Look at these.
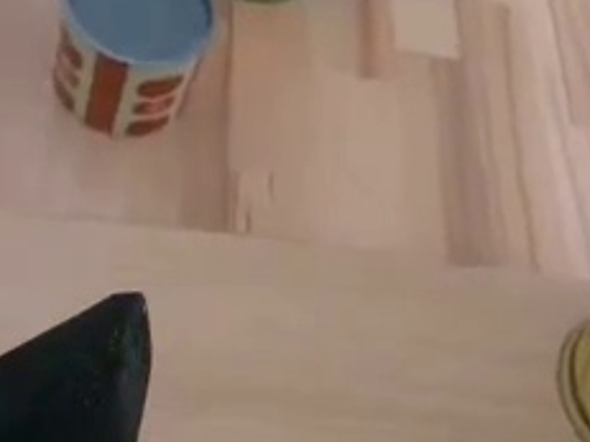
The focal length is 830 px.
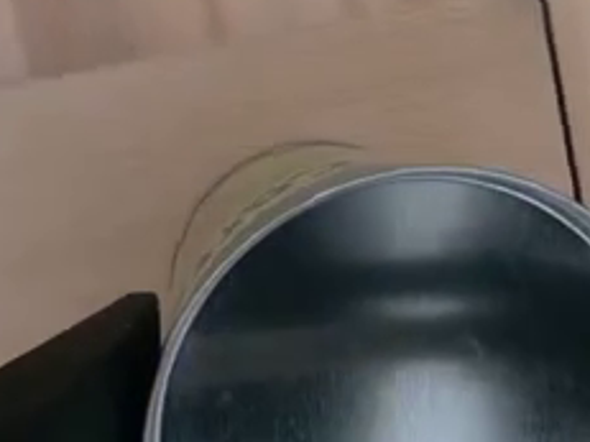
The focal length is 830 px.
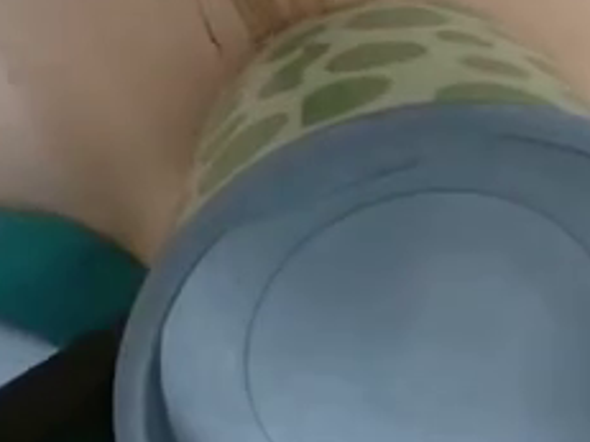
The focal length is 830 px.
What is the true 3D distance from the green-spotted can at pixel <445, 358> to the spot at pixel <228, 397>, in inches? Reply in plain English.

Roughly 0.9 inches in a straight line.

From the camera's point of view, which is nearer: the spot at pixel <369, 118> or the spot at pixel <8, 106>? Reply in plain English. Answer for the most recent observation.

The spot at pixel <369, 118>, by the look of it.

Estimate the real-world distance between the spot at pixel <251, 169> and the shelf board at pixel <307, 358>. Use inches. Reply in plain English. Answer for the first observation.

That's roughly 4.4 inches.

